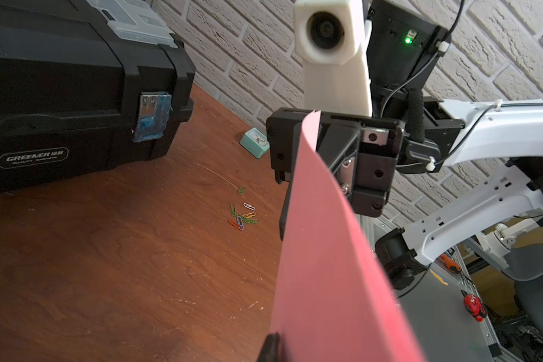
Q: Between the black toolbox near (64, 100) and the image centre, which has the smaller pixel x-coordinate, the centre or the object? Answer in JSON.
A: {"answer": "the object"}
Q: If you covered the right half of this photo with your hand, would most of the black toolbox near (64, 100) still be visible? Answer in JSON.
A: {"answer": "yes"}
